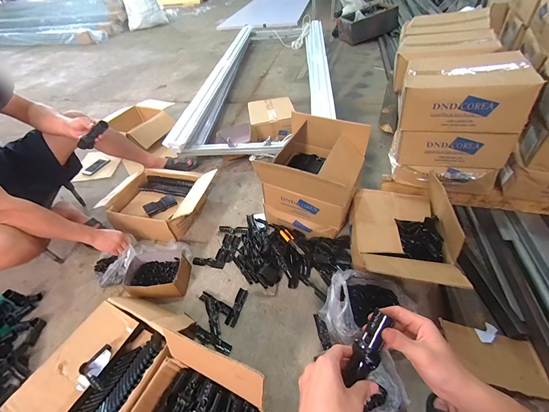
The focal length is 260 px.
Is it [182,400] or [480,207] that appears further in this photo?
[480,207]

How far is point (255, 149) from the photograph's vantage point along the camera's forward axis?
4.268 feet

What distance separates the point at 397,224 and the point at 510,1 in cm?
111.5

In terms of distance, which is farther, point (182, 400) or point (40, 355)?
point (40, 355)

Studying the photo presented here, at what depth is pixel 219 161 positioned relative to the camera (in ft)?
4.84

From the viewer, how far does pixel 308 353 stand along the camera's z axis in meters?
0.77

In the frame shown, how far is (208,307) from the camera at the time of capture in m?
0.89

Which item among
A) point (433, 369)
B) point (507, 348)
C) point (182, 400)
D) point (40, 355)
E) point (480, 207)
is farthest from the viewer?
point (480, 207)

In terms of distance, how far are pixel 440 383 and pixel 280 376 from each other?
19.69 inches

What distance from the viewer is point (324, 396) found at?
30.8 cm

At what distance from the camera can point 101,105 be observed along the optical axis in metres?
2.07

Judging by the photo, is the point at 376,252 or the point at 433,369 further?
the point at 376,252

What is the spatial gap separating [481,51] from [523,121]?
12.23 inches

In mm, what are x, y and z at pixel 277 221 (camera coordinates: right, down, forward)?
(13, 62, 1072)

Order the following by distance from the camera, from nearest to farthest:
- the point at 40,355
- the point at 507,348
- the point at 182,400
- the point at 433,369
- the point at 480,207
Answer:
1. the point at 433,369
2. the point at 182,400
3. the point at 507,348
4. the point at 40,355
5. the point at 480,207

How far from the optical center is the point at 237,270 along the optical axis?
98.8cm

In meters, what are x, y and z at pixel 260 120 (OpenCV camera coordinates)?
(-0.079, -0.503, 1.521)

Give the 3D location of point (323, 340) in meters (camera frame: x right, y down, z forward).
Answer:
(0.149, 0.407, 0.785)

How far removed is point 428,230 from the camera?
88.2 centimetres

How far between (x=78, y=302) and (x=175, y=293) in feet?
1.33

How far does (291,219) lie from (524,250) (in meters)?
0.80

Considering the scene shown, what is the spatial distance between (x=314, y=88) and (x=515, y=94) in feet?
3.75

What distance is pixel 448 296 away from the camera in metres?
0.84
